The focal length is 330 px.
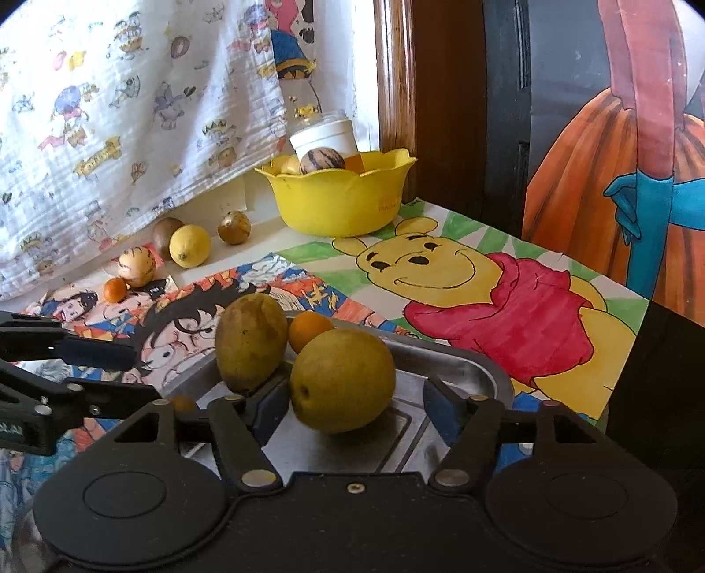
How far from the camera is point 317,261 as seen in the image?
369mm

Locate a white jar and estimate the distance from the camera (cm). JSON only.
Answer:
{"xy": [324, 134], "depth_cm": 35.0}

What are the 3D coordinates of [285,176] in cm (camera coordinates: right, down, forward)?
(-7.9, -14.1, 34.3)

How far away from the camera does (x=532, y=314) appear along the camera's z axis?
0.268m

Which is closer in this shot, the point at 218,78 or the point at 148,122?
the point at 148,122

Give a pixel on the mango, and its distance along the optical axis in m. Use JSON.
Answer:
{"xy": [250, 344], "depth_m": 0.194}

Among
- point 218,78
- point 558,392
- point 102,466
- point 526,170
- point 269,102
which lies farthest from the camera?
point 526,170

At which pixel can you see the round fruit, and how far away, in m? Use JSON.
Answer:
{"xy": [343, 380], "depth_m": 0.132}

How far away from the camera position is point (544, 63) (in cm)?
39.1

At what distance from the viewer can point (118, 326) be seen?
0.275m

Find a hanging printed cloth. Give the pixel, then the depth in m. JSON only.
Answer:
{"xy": [131, 110], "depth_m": 0.282}

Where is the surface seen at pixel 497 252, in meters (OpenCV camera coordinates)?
(0.167, -0.061, 0.362)

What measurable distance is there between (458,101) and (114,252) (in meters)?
0.604

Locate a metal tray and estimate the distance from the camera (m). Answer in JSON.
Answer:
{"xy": [466, 366], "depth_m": 0.189}

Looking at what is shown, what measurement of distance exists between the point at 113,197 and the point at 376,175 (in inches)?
13.08

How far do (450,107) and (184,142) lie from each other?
425mm

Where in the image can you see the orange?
[308, 331]

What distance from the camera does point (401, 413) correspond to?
0.179 metres

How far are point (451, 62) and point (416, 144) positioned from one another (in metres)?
0.178

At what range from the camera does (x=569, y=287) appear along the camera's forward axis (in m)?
0.291

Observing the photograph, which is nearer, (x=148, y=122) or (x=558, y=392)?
(x=558, y=392)

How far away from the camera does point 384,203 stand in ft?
1.257

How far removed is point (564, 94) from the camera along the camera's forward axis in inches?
15.61
